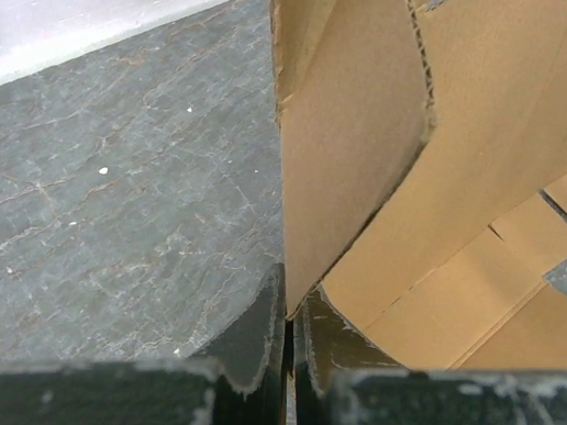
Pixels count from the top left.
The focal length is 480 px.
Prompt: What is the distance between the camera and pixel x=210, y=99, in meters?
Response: 0.464

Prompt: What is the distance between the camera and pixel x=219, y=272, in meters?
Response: 0.379

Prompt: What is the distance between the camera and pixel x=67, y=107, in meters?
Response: 0.463

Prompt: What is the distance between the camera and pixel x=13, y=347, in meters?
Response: 0.355

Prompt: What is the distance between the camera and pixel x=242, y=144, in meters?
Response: 0.437

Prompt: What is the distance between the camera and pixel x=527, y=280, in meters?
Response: 0.367

